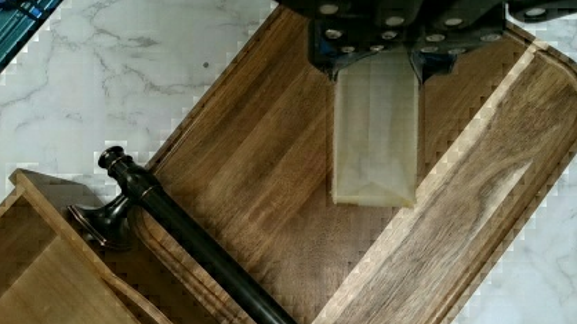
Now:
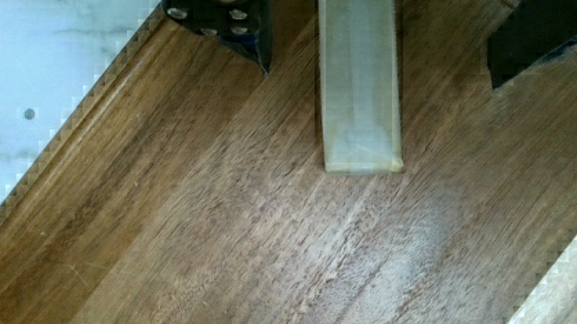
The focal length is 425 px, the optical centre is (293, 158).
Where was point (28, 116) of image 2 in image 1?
[205, 65]
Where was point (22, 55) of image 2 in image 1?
[202, 37]
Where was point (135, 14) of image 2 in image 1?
[260, 16]
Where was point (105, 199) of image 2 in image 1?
[248, 98]
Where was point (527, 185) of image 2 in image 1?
[455, 83]
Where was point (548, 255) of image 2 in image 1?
[467, 116]
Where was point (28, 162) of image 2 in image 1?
[204, 88]
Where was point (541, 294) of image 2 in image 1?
[464, 134]
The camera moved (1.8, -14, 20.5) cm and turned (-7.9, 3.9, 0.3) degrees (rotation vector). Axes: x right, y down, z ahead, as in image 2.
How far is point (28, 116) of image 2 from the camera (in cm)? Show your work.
In image 1: (205, 65)
Lens distortion: small
With the camera's turn undone = (205, 65) rotated by (7.9, -3.9, -0.3) degrees = (169, 0)
Shift in x = 169 − 28 = 141 px
Pixels from centre = 169 − 293 = -124 px
Depth = (focal length × move right − pixels from centre × move ahead) / shift = (425 × 1.8 − (-124) × 20.5) / 141 = (765 − (-2542)) / 141 = 3307 / 141 = 23.5 cm
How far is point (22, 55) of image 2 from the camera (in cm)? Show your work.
In image 1: (202, 37)
Lens distortion: small
With the camera's turn undone = (202, 37) rotated by (7.9, -3.9, -0.3) degrees = (165, -32)
Shift in x = 165 − 22 = 143 px
Pixels from centre = 165 − 293 = -128 px
Depth = (focal length × move right − pixels from centre × move ahead) / shift = (425 × 1.8 − (-128) × 20.5) / 143 = (765 − (-2624)) / 143 = 3389 / 143 = 23.7 cm
